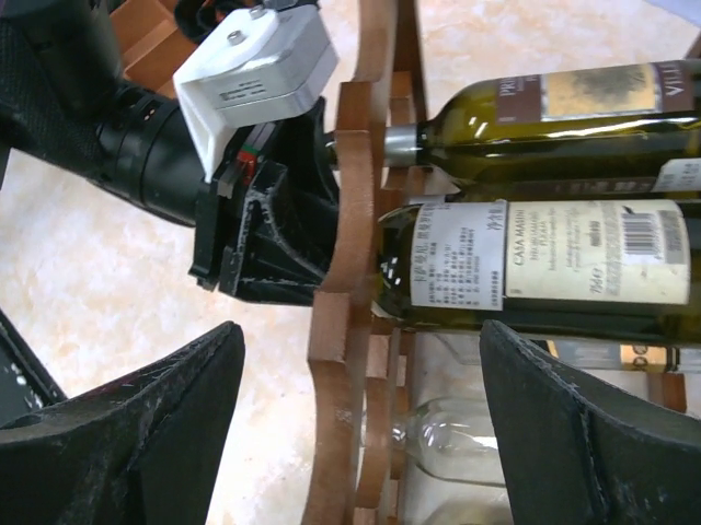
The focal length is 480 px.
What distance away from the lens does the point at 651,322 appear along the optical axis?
217 millimetres

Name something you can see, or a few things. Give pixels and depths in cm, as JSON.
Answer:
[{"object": "wine bottle", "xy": [600, 273], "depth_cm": 21.6}]

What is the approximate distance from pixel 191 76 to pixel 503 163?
0.614ft

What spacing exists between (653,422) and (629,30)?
1.777ft

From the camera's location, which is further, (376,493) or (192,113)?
(376,493)

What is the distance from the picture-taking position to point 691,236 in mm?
208

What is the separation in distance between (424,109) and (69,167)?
0.853 feet

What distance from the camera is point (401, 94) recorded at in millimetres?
351

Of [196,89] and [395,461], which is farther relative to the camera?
[395,461]

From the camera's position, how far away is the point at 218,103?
18.4 cm

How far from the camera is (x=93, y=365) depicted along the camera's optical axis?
1.625 feet

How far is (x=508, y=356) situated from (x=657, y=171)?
21.9 centimetres

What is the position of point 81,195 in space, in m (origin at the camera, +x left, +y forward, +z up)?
(0.312, 0.565, 0.078)

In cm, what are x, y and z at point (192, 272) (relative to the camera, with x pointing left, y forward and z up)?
(8.7, 26.7, -0.6)

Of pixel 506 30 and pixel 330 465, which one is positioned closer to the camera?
pixel 330 465

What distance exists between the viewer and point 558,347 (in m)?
0.35

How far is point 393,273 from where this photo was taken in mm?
258

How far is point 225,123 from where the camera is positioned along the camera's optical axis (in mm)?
192
